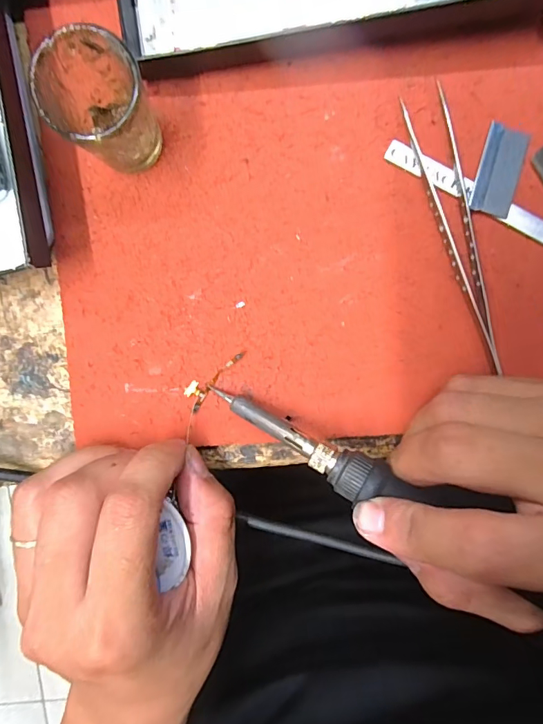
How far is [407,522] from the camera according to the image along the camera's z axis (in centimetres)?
15.4

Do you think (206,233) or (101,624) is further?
(206,233)

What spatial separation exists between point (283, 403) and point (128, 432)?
2.90 inches

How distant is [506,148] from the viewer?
0.189 m

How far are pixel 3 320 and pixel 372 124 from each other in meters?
0.190

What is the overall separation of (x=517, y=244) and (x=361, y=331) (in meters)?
0.078

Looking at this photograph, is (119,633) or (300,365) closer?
(119,633)

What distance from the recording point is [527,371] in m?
0.199

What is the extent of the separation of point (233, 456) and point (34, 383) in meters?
0.101

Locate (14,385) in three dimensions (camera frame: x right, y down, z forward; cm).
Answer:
(-12.3, 1.1, 20.8)

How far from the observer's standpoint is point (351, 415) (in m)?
0.205

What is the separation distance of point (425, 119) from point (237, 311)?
0.117 m

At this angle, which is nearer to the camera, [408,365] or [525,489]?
[525,489]

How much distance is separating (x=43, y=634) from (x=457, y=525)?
14.7 cm

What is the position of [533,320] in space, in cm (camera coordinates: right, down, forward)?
(11.9, -1.9, 19.9)

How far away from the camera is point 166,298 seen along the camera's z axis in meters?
0.199

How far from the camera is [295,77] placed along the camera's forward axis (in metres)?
0.188

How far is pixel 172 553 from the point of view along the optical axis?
184 mm

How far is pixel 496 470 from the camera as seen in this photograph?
0.482 feet

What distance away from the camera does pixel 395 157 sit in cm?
18.9

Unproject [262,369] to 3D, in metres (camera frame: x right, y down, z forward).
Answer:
(-0.004, 0.004, 0.202)
